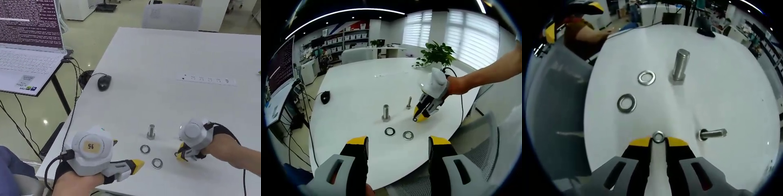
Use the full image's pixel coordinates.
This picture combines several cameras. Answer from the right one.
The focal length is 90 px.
The distance from the camera to the small washer at [658, 136] is 12.5 cm.
The distance between the lens and the small bolt at [712, 133] is 8.6 cm.
When point [635, 132] and point [646, 92] are compared by distance to the camera, the closer is point [635, 132].
Between the small bolt at [712, 133] and point [588, 107], the distance is 22.6 cm.
